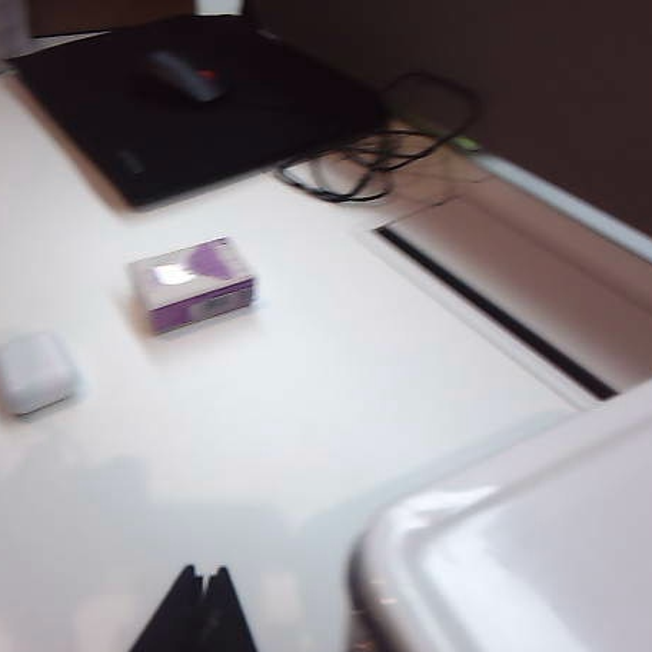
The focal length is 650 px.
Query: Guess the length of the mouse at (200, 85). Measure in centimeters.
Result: approx. 8.9 cm
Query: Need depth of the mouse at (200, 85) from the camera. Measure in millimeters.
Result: approx. 628 mm
